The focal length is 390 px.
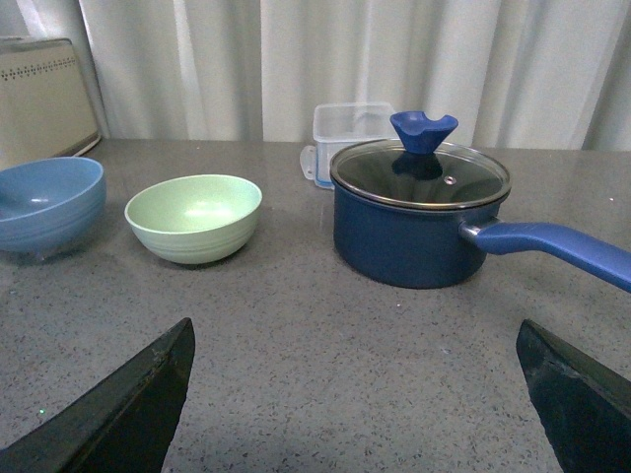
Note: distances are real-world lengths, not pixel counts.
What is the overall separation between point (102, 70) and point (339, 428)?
2.447 ft

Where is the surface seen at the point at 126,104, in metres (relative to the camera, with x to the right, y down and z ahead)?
(-0.360, -0.260, 0.742)

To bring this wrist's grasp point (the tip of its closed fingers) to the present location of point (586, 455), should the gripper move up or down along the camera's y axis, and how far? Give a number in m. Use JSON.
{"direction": "down", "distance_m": 0.021}

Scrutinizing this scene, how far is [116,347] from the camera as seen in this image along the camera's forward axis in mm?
302

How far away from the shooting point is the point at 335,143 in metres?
0.53

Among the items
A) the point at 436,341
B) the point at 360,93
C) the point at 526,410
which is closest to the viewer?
the point at 526,410

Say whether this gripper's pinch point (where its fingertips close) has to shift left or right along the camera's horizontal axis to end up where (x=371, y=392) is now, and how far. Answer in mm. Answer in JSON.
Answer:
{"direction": "right", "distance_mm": 30}

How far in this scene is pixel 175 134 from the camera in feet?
2.58

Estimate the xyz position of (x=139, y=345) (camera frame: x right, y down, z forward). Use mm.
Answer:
(-137, 81, 304)

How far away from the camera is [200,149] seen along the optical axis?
72.1 cm

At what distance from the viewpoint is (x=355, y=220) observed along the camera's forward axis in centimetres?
35.6

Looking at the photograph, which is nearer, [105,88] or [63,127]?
[63,127]

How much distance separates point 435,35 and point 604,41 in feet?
0.87

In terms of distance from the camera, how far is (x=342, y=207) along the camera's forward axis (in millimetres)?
370

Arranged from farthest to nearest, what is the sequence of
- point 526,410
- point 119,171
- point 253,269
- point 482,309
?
1. point 119,171
2. point 253,269
3. point 482,309
4. point 526,410

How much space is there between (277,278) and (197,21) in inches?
20.17

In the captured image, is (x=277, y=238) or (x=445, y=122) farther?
(x=277, y=238)

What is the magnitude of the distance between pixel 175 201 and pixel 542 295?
385 mm

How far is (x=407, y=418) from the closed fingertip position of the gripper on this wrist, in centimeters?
18.0

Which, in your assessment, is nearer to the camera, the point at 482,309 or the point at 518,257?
the point at 482,309

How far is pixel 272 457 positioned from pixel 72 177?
0.39 metres

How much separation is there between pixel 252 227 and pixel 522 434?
277mm

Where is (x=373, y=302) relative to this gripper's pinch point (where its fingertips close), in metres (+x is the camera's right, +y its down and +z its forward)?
(0.043, 0.031, 0.246)

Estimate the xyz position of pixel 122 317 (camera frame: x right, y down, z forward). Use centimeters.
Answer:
(-16.4, 6.5, 33.1)

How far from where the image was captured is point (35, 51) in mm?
587

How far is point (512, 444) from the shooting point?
0.23 m

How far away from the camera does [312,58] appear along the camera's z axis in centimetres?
68.3
